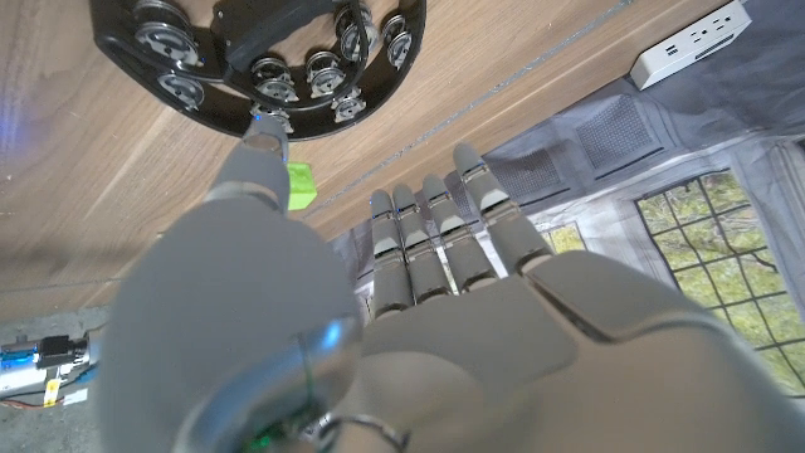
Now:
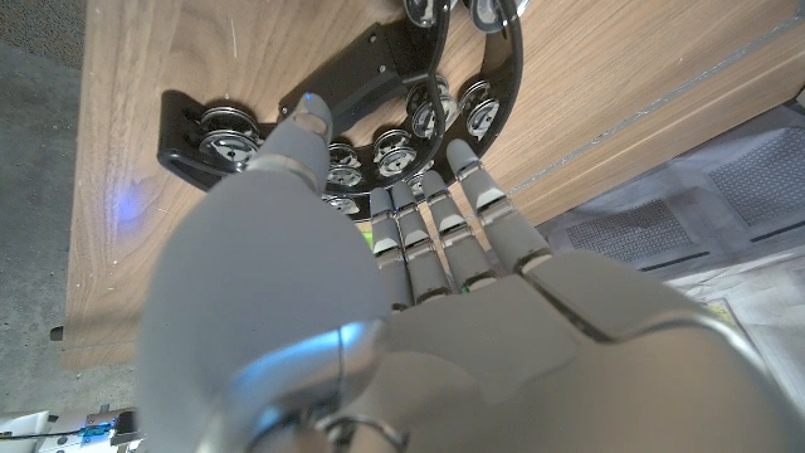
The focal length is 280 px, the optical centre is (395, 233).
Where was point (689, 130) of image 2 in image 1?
[563, 90]
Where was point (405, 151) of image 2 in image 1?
[335, 72]
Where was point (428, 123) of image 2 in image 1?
[354, 47]
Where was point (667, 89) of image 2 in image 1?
[543, 50]
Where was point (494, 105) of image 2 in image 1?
[409, 37]
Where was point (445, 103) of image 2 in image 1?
[369, 30]
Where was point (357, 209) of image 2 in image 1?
[292, 129]
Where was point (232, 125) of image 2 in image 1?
[166, 19]
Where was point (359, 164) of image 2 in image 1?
[292, 82]
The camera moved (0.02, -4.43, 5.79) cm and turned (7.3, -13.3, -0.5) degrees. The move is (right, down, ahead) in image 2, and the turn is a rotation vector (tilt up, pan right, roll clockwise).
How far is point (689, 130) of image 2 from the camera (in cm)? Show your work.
In image 1: (563, 90)
Lens distortion: small, but non-square pixels can throw off triangulation
Depth by eye ≈ 43.8 cm
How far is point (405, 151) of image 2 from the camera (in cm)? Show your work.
In image 1: (335, 72)
Lens distortion: small, but non-square pixels can throw off triangulation
Depth by eye ≈ 23.7 cm
